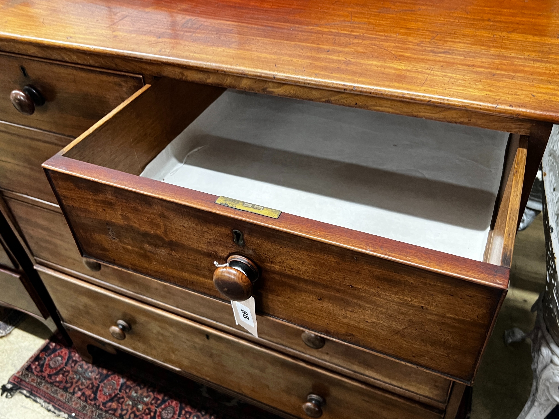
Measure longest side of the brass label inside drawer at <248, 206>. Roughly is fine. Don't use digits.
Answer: seven centimetres
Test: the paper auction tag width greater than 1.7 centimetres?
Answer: yes
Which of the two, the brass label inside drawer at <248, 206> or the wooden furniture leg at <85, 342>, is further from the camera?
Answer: the wooden furniture leg
